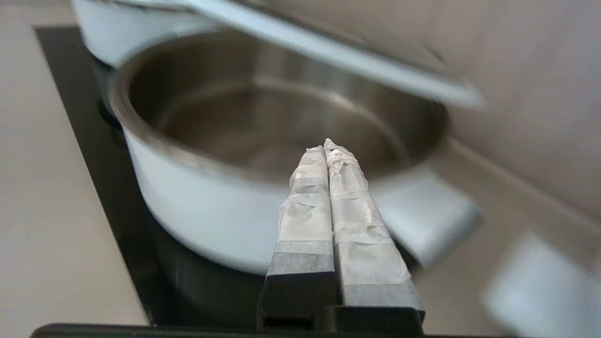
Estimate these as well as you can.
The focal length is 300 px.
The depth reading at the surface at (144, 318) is 223 mm.
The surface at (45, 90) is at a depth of 427 mm.
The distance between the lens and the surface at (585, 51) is 303 mm.
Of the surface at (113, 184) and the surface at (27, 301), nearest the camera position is the surface at (27, 301).
